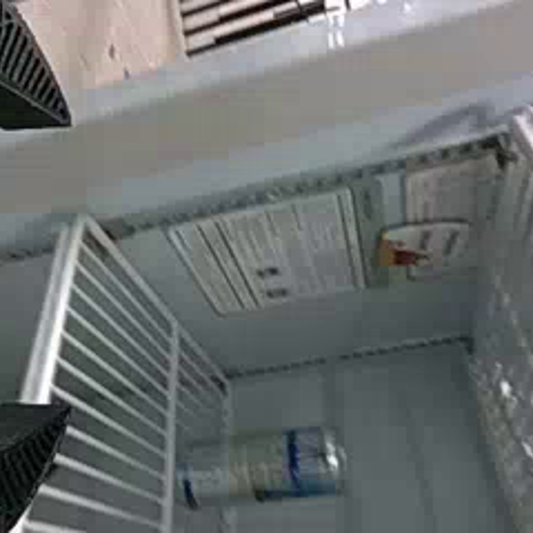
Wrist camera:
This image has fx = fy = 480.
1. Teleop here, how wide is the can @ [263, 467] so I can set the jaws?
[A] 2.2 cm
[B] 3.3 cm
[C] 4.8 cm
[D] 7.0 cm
[C]
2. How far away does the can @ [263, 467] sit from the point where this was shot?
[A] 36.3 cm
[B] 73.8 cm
[A]
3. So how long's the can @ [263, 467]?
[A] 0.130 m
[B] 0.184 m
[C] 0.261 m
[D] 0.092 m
[A]
